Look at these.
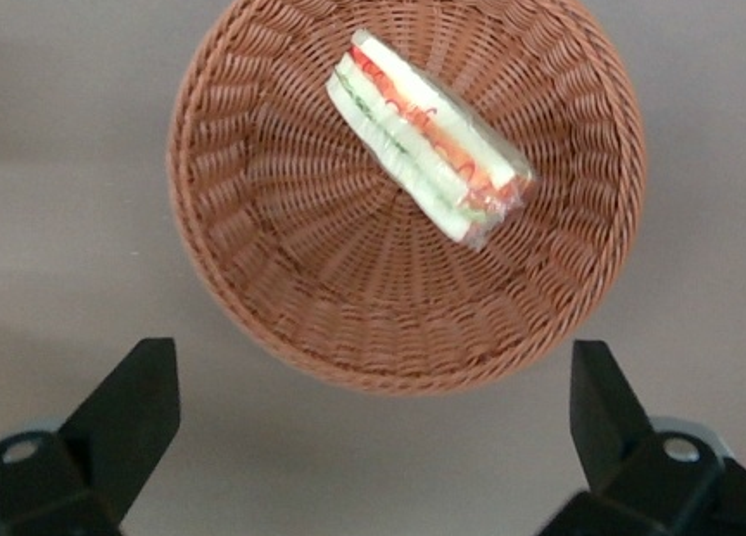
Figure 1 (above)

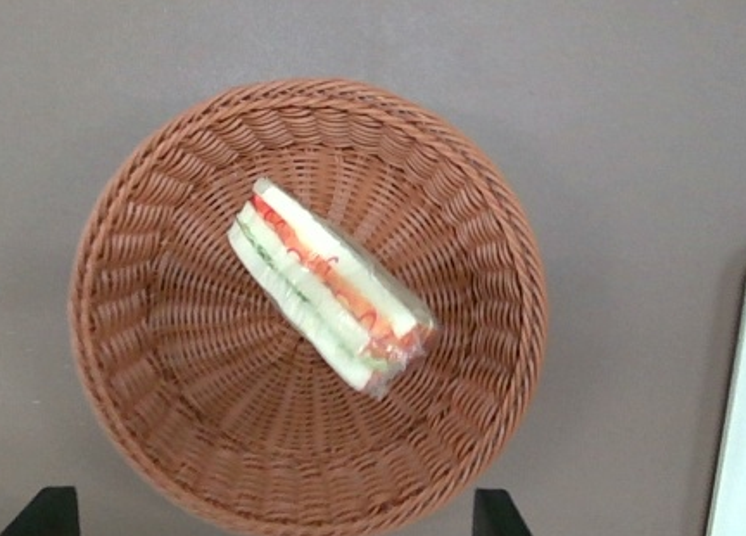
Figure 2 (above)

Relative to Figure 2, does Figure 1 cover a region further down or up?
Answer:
down
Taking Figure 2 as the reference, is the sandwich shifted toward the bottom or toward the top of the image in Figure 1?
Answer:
toward the top
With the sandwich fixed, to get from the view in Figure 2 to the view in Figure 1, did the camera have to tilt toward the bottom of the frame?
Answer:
yes
